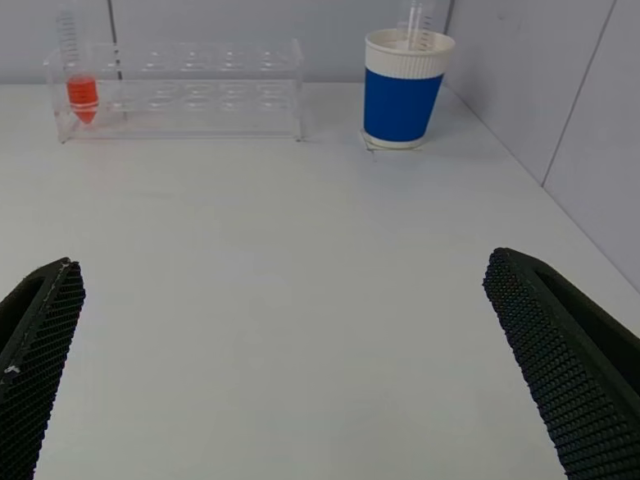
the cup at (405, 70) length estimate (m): 0.088
